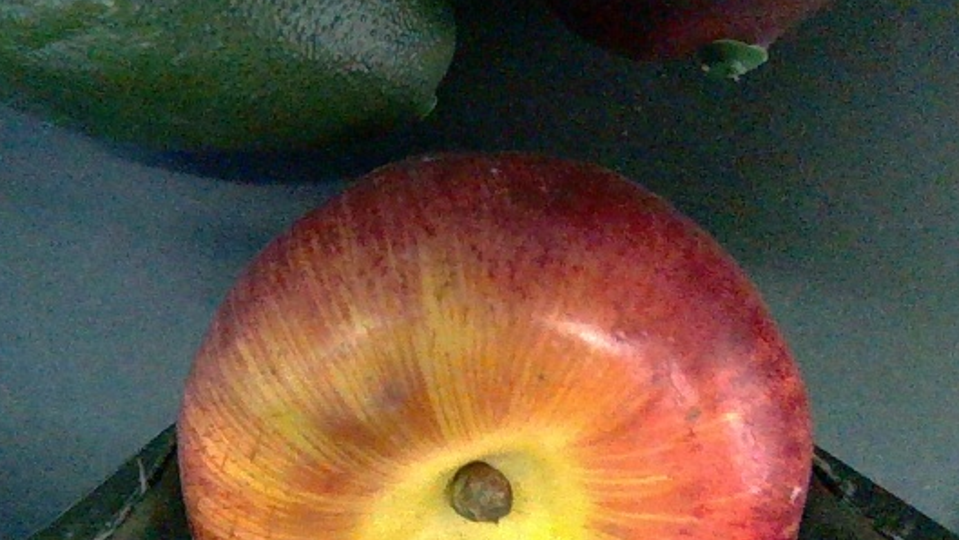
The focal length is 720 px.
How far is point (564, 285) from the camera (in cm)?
6.9
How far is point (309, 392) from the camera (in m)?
0.071
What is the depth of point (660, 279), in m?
0.072
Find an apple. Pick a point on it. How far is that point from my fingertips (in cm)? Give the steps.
Where the fingertips would meet: at (479, 453), depth ≈ 10.0 cm
Apple: at (486, 448), depth ≈ 7.4 cm
Forward = object depth - fingertip depth = 7.4 - 10.0 = -2.6 cm
Right of the fingertips ≈ -0.1 cm
Down from the fingertips ≈ -0.6 cm
Total distance = √(forward² + right² + down²) = √((-2.6)² + (-0.1)² + (-0.6)²) = 2.7 cm
